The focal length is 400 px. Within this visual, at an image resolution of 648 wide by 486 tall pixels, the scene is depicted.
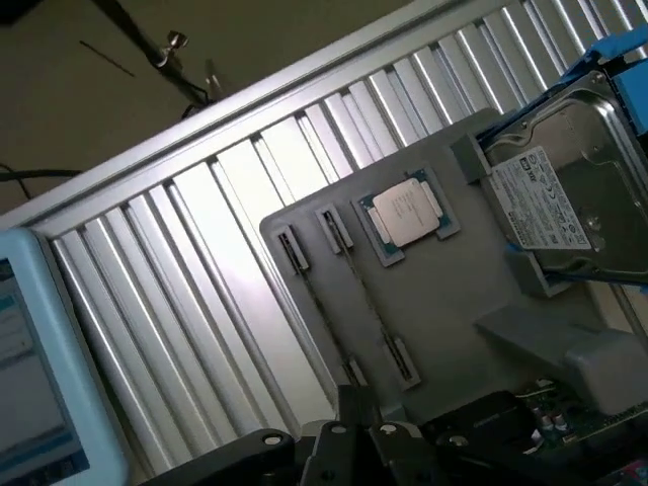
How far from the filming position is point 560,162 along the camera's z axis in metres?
0.201

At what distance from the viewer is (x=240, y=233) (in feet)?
1.043

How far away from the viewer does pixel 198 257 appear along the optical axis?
318 mm

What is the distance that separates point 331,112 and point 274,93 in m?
0.048

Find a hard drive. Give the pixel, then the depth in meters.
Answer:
(567,203), 0.210 meters

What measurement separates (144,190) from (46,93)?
1268 millimetres

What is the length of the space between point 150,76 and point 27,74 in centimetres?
40.2

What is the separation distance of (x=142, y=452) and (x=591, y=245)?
34.9cm

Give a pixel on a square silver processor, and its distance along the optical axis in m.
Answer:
(405,215), 0.294 m

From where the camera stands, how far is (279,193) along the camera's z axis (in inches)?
12.59

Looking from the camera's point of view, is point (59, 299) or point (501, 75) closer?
point (59, 299)

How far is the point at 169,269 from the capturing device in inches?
12.53

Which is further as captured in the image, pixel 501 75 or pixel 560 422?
pixel 501 75

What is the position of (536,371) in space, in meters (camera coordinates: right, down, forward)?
(0.164, 0.095, 0.305)

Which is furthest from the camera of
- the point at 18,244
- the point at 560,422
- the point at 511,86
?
the point at 511,86

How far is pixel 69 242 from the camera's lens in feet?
1.046

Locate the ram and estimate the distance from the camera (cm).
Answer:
[365,296], 30.7 cm

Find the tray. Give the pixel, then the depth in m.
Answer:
[456, 294], 0.307 m

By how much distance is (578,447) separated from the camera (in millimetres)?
309

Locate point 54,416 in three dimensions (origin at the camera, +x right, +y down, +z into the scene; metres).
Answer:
(-0.194, 0.122, 0.285)

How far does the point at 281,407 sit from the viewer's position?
31.7 cm
